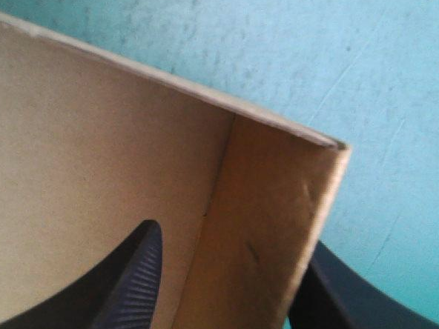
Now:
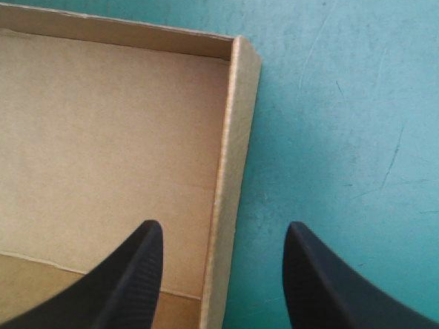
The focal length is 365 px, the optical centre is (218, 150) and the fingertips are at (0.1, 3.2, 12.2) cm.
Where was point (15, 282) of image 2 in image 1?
out of view
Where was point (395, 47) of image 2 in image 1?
[412, 120]
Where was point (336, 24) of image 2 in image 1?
[356, 79]
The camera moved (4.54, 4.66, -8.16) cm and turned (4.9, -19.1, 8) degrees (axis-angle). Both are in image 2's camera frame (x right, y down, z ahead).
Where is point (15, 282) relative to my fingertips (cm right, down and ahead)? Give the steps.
Same point in image 1: out of view, so can't triangulate
Estimated depth ≈ 26.7 cm
Right of the camera ≈ -14.7 cm
Down from the camera ≈ 9.5 cm
Offset = (right, down, depth) - fingertips = (-14.7, 9.5, 26.7) - (0.1, 3.2, 12.2) = (-14.8, 6.3, 14.5) cm
Between the fingers? no
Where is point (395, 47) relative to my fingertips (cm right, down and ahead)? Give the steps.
Same point in image 1: (412, 120)
Lens distortion: small
With the camera's turn undone = (412, 120) rotated by (-4.9, 19.1, -8) degrees = (601, 103)
Shift in x = 601 - 395 = 206 px
Pixels from centre = 601 - 218 = 383 px
Depth = (focal length · move right - pixels from centre · move ahead) / shift = (365 · 4.54 - 383 · (-8.16)) / 206 = (1657.1 - (-3125.28)) / 206 = 4782.38 / 206 = 23.2 cm
Right of the camera ≈ 11.1 cm
Down from the camera ≈ -6.6 cm
Offset = (right, down, depth) - fingertips = (11.1, -6.6, 23.2) - (0.1, 3.2, 12.2) = (11.0, -9.8, 11.0) cm
Between the fingers? no
